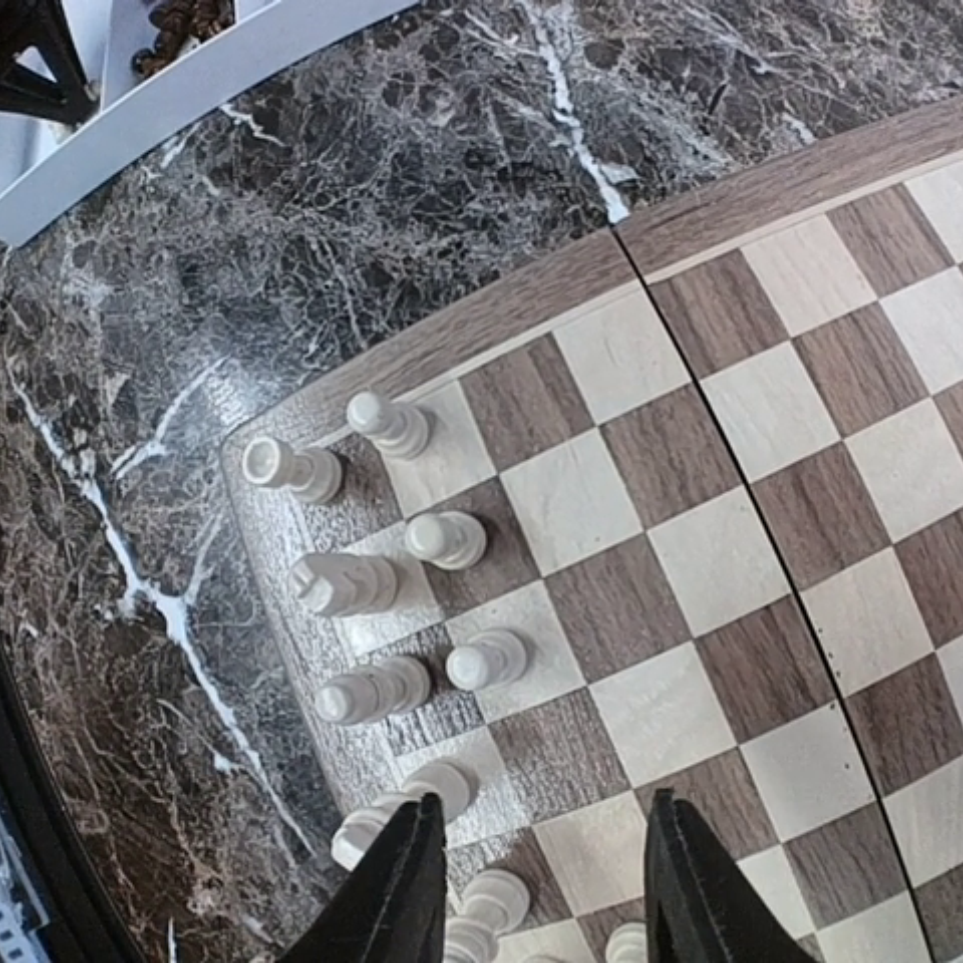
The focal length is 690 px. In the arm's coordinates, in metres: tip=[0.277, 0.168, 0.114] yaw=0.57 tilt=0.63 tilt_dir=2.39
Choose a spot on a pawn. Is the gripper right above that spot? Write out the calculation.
Pawn: pixel (394, 426)
Spot straight below the gripper: (600, 732)
Error right in the image ≈ -0.051 m
Error up in the image ≈ 0.080 m
Image right, in the arm's axes = (cos(yaw), sin(yaw)) = (cos(0.57), sin(0.57)) = (0.842, 0.540)
Image up, in the arm's axes = (-sin(yaw), cos(yaw)) = (-0.540, 0.842)
Move = error right × image right + error up × image up = -0.051 × (0.842, 0.540) + 0.080 × (-0.540, 0.842) = (-0.086, 0.040) m
New position = tip + move = (0.277, 0.168) + (-0.086, 0.040) = (0.191, 0.208) m
Distance to move = √((-0.086)² + 0.040²) = 0.095 m
Lined up (within 0.02 m)? 0.095 ≥ 0.02, so no
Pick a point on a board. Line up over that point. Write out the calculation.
Board: pixel (823, 482)
Spot straight below the gripper: (600, 732)
Error right in the image ≈ 0.060 m
Error up in the image ≈ 0.064 m
Image right, in the arm's axes = (cos(yaw), sin(yaw)) = (cos(0.57), sin(0.57)) = (0.842, 0.540)
Image up, in the arm's axes = (-sin(yaw), cos(yaw)) = (-0.540, 0.842)
Move = error right × image right + error up × image up = 0.060 × (0.842, 0.540) + 0.064 × (-0.540, 0.842) = (0.016, 0.086) m
New position = tip + move = (0.277, 0.168) + (0.016, 0.086) = (0.293, 0.254) m
Distance to move = √(0.016² + 0.086²) = 0.087 m
Already lined up (within 0.02 m)? 0.087 ≥ 0.02, so no
